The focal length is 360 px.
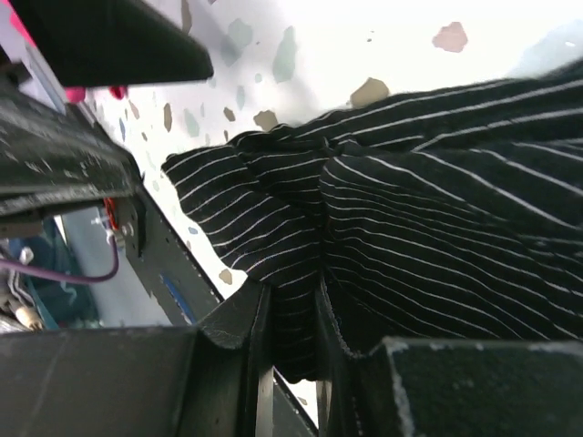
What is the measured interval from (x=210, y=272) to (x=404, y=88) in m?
0.196

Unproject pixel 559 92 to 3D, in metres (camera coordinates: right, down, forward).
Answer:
(0.059, -0.030, 0.079)

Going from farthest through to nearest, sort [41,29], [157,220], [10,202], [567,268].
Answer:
[157,220]
[41,29]
[10,202]
[567,268]

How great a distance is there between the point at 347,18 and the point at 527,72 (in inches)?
2.35

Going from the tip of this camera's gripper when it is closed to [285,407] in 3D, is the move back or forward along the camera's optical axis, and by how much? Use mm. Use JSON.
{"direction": "forward", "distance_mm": 81}

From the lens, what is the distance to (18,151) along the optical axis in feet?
0.319

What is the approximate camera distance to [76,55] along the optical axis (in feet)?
0.501

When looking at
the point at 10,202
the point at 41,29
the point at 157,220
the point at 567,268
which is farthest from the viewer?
the point at 157,220

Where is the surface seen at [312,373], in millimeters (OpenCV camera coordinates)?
(5, 51, 122)

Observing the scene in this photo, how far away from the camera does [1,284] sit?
2.088 ft

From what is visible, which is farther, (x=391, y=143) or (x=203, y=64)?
(x=203, y=64)

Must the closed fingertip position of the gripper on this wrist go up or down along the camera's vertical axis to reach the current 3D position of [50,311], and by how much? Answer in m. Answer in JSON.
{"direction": "down", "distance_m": 0.146}

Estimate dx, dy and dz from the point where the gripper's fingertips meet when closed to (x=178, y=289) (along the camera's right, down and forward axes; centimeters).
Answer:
(-10.6, 4.0, 17.0)

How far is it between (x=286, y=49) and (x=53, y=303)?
734 mm

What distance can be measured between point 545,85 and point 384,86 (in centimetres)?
4.6

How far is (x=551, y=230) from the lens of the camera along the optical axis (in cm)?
8.2

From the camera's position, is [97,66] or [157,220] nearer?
[97,66]

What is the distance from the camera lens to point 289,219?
0.120 m

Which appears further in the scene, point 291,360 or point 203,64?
point 203,64

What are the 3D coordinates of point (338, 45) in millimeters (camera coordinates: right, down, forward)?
(14, -62, 124)

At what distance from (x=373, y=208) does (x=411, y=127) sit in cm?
2.7

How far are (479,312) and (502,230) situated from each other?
0.99 inches

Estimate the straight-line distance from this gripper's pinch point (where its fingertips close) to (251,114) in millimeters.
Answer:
77

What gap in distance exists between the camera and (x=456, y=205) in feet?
0.314

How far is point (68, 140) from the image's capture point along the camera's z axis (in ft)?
0.311

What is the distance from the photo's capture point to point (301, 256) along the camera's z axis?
11.5 centimetres

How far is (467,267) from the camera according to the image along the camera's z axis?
0.328 feet
